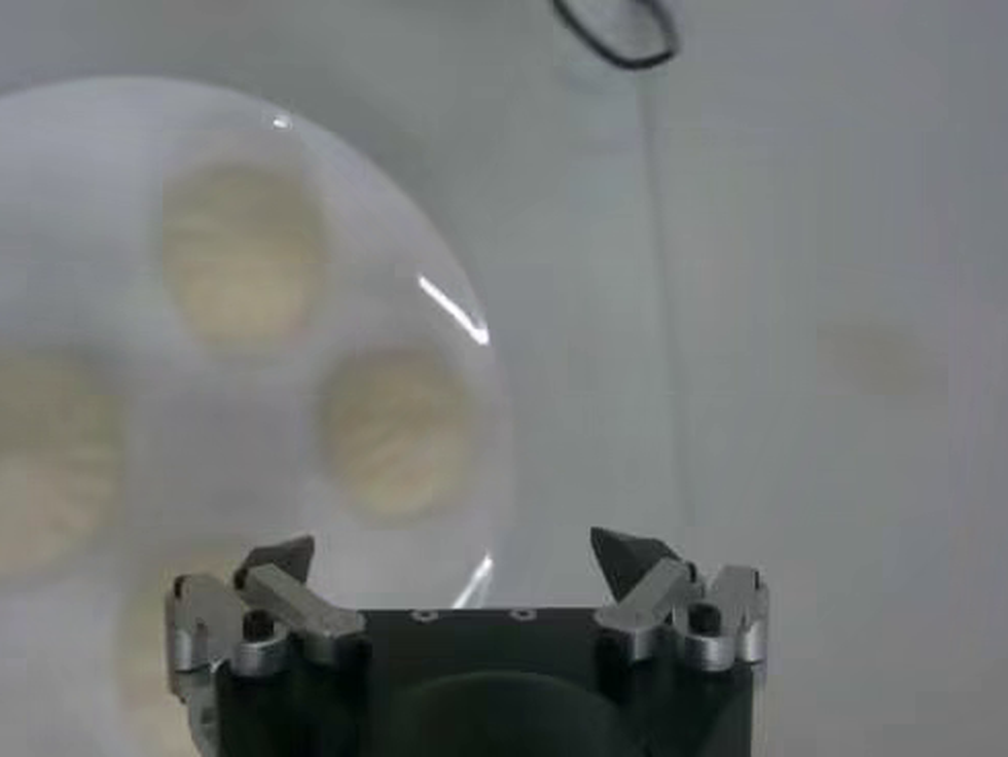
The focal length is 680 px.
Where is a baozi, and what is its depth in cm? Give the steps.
Pixel: (398, 426)
Endpoints: (390, 353), (404, 519)
Size in pixels = sqrt((404 - 390)^2 + (519 - 353)^2) = 167 px
True size: about 8.4 cm
Depth = focal length * true size / size in pixels = 680 * 8.4 / 167 = 34.2 cm
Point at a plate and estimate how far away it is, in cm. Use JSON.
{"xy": [13, 227], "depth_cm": 26.0}
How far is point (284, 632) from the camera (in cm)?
15.1
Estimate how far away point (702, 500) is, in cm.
47.2
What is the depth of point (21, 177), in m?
0.26
